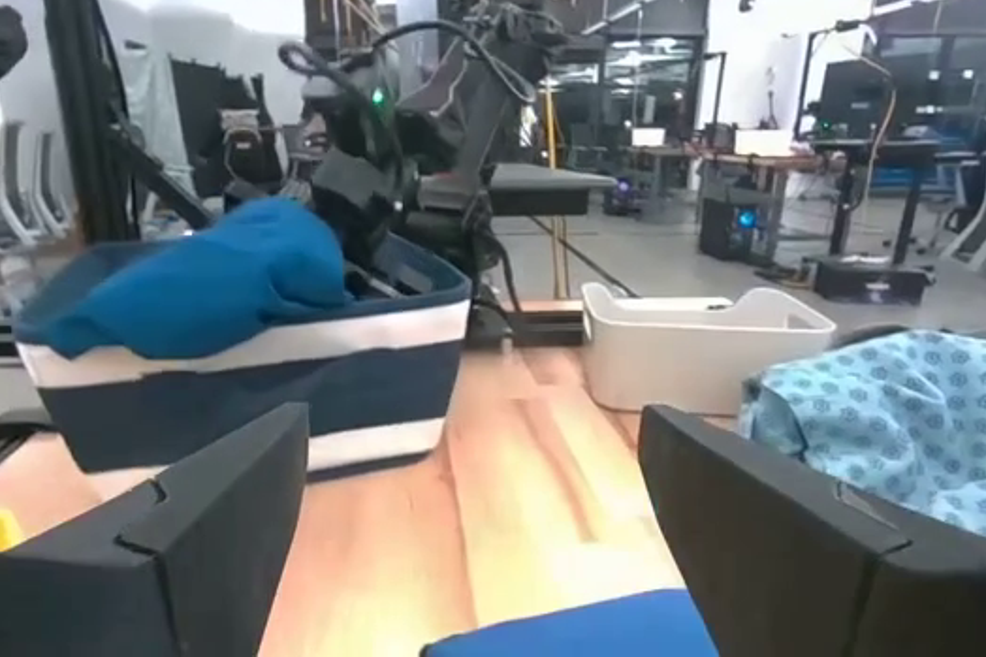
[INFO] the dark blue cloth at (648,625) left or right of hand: right
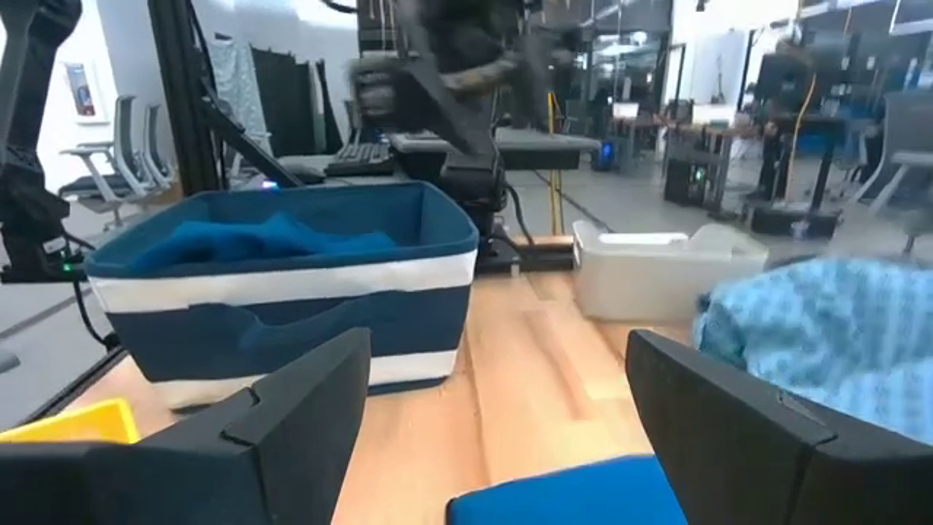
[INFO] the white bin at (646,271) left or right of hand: right
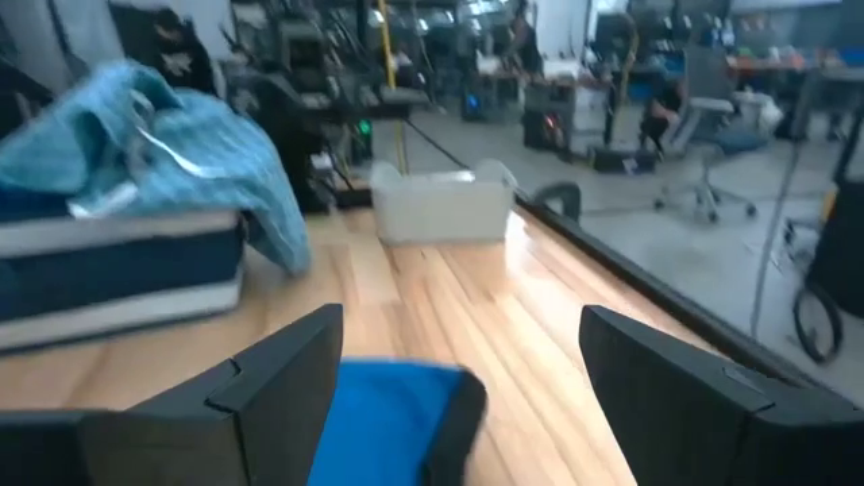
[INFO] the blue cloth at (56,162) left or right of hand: left
